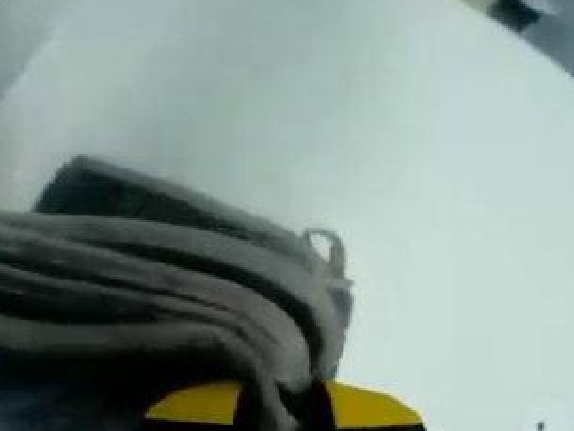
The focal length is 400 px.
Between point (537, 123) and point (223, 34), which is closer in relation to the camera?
point (223, 34)

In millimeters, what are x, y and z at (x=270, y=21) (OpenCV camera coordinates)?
(-14, -170, 321)

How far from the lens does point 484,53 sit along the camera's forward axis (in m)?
0.399

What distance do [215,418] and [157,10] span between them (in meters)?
0.321

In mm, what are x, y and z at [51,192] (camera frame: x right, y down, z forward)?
(-140, -13, 209)

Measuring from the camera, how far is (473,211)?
0.302m

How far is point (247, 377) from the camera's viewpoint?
106 millimetres

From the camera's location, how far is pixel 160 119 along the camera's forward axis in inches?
10.19

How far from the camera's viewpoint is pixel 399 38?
0.361 meters

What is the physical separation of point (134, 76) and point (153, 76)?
14mm

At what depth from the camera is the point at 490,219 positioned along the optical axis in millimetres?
305

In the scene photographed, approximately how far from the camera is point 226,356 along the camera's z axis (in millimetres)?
109

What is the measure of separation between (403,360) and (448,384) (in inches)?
1.65

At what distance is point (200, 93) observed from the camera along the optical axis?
27.5 centimetres

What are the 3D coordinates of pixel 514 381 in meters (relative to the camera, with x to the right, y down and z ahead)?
(0.177, 0.130, 0.255)

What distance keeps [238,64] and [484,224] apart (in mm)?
236

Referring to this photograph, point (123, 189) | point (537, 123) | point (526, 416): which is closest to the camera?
point (123, 189)

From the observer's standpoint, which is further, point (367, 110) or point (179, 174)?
point (367, 110)

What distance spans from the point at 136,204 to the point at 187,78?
0.118 m

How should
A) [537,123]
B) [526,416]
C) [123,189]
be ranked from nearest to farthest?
1. [123,189]
2. [526,416]
3. [537,123]

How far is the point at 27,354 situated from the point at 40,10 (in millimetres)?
307

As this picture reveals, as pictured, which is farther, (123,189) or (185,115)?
(185,115)

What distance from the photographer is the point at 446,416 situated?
0.762ft
